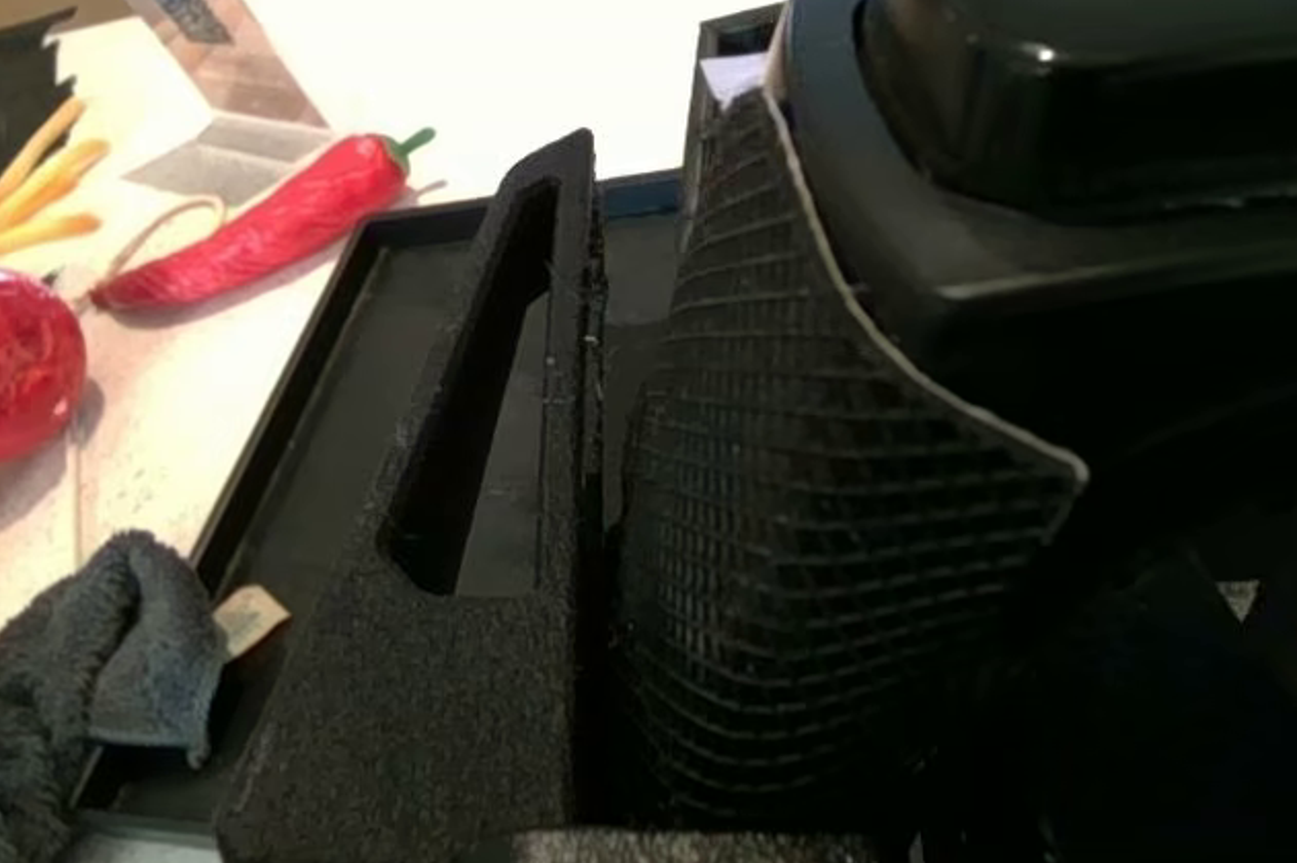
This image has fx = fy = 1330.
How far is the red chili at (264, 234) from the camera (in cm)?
57.6
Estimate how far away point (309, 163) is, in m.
0.55
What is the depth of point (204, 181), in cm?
64.9
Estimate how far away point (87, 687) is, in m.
0.39
